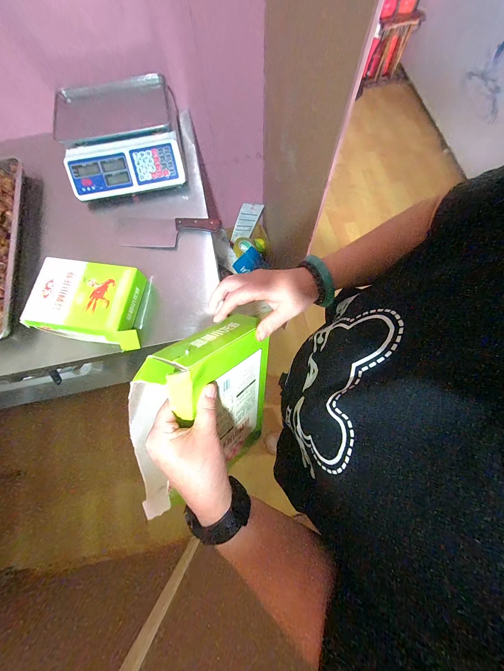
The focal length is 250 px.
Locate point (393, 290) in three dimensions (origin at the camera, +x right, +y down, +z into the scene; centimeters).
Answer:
(17.8, -5.6, 31.3)

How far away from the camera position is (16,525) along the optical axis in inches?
38.20

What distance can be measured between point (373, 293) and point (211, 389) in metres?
0.239

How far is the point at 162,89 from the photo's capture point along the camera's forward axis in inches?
28.00

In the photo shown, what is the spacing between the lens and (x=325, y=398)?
1.013ft

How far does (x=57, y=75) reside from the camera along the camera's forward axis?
726 millimetres

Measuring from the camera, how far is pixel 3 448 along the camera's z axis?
1.094 m

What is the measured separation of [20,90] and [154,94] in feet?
1.325

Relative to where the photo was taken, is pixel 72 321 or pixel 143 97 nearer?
pixel 72 321

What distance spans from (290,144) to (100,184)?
21.58 inches

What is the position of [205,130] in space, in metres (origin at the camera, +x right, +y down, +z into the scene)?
(-0.175, -0.769, 0.930)

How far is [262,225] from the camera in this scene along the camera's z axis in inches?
50.49

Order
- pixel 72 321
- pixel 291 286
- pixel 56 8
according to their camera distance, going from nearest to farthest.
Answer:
pixel 291 286, pixel 72 321, pixel 56 8

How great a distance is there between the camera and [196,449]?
0.733 ft

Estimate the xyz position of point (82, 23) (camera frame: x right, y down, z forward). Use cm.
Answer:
(-44.2, -81.6, 64.8)

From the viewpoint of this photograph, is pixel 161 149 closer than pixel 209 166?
Yes

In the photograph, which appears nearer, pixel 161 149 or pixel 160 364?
pixel 160 364

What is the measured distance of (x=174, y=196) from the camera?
0.711m

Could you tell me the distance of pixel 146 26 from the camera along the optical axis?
0.669 m

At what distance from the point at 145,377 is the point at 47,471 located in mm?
1340

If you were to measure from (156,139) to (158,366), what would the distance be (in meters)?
0.723

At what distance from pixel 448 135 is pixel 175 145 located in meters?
1.886

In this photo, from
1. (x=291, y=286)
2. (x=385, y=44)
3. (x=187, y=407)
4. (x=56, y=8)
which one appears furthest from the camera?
(x=385, y=44)
